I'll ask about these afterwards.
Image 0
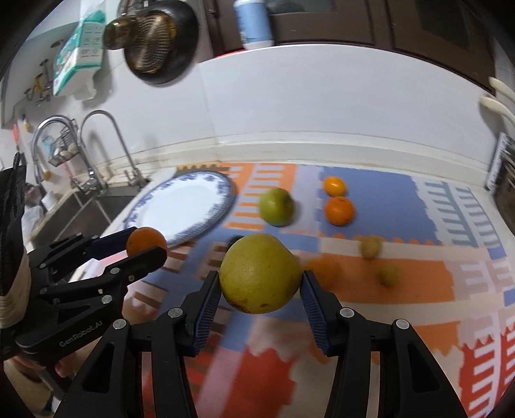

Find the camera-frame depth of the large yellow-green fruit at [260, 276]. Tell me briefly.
About 9.7 cm from the camera.
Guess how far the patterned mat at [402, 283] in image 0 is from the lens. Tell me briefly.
It's about 17.2 cm away.
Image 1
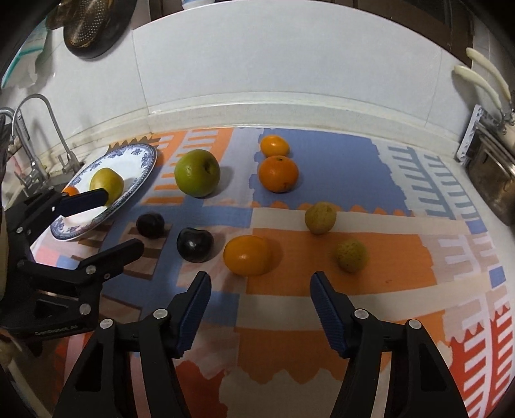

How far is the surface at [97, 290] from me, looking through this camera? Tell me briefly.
I'd estimate 8.4 cm.
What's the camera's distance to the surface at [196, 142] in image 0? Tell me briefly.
About 44.7 cm from the camera.
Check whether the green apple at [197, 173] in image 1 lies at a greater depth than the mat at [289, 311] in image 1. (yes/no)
yes
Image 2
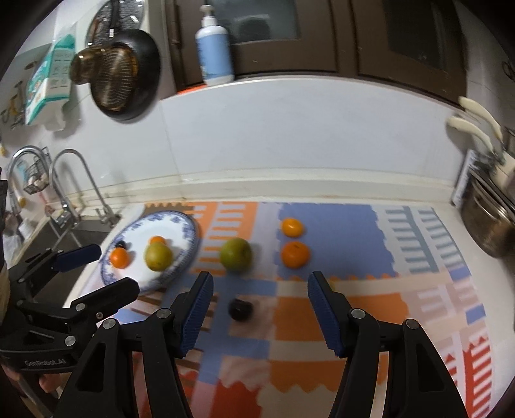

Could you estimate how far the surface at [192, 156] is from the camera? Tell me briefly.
40.4 cm from the camera.
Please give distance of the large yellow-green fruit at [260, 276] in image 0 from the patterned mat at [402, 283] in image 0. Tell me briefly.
17.9 cm or so.
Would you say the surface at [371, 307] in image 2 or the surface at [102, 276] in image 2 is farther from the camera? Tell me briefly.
My answer is the surface at [102, 276] in image 2.
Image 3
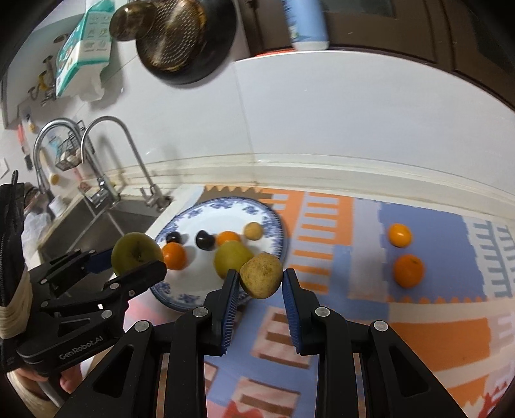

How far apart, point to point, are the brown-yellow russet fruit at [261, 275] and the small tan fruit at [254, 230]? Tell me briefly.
My estimate is 16.6 cm.
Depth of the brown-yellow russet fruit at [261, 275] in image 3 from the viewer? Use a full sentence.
The brown-yellow russet fruit at [261, 275] in image 3 sits about 11.1 cm away.
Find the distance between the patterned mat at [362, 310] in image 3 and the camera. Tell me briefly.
Close to 18.2 cm.
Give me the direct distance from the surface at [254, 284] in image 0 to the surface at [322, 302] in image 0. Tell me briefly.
Looks like 3.6 cm.
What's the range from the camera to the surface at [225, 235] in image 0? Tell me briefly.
27.1 cm or so.
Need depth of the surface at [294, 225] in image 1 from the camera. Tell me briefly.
I'd say 17.8 cm.
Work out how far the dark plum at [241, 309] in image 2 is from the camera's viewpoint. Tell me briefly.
Somewhere near 21.5 cm.
